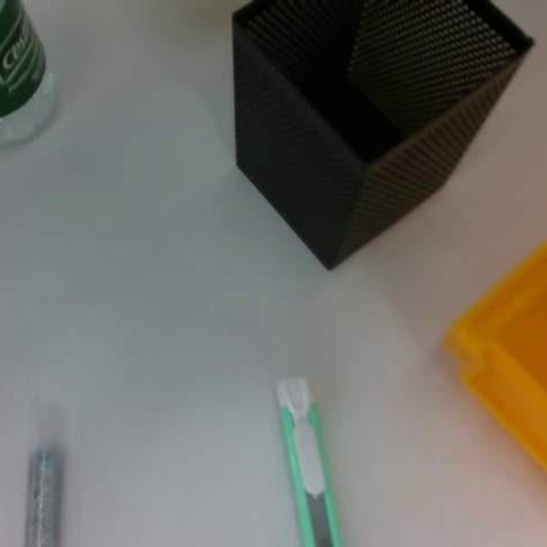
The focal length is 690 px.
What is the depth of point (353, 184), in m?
0.233
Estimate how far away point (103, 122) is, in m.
0.347
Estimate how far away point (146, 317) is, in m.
0.315
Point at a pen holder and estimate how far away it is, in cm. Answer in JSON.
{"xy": [372, 125], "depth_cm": 32.8}
